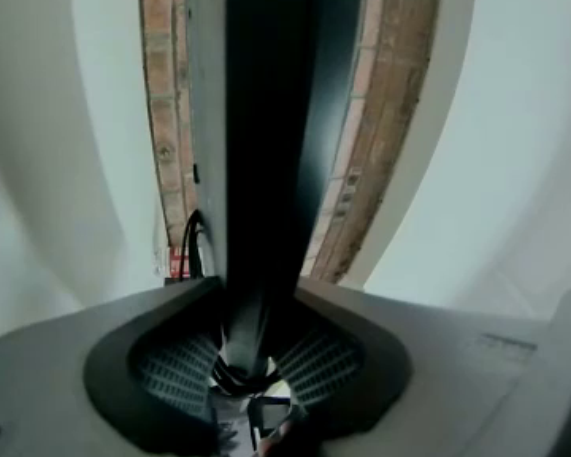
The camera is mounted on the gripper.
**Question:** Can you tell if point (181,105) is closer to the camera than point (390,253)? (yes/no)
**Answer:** Yes.

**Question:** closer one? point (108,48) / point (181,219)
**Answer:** Going with point (108,48).

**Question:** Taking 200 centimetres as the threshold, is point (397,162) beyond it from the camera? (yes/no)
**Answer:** No.

